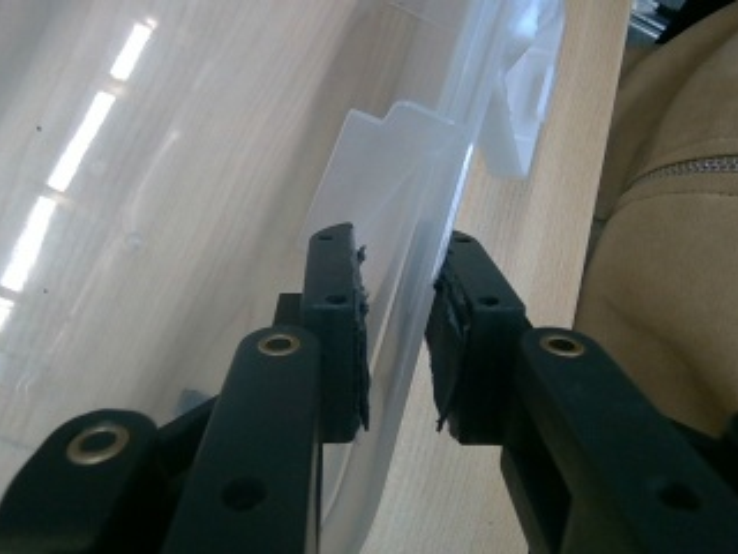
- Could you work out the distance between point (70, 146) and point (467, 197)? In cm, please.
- 15.2cm
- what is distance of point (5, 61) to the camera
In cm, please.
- 17.3cm
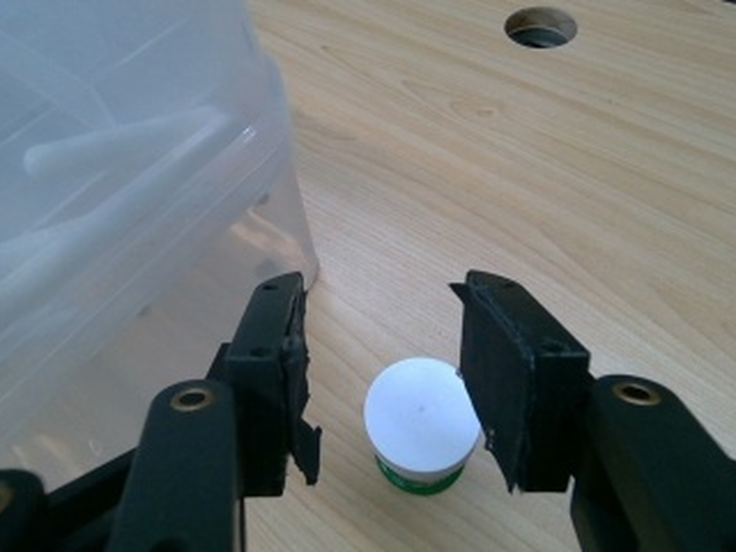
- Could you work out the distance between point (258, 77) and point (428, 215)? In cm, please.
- 13.9cm
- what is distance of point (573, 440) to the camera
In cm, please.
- 7.6cm
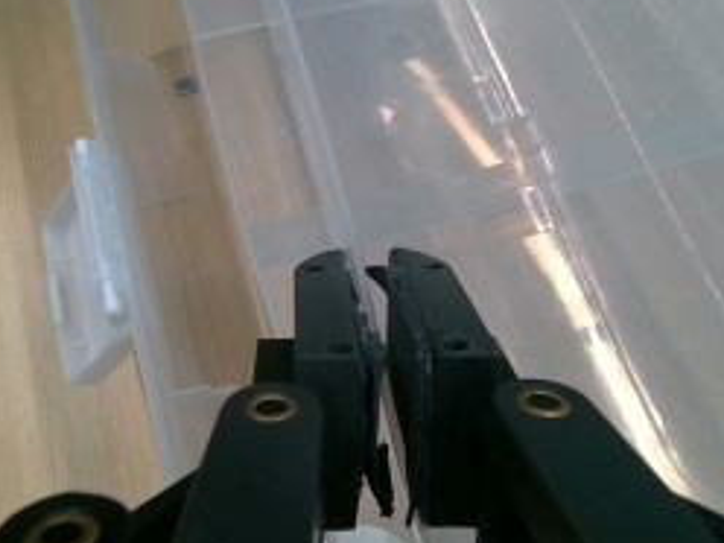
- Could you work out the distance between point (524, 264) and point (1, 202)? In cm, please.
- 24.2cm
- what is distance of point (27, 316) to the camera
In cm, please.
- 27.2cm
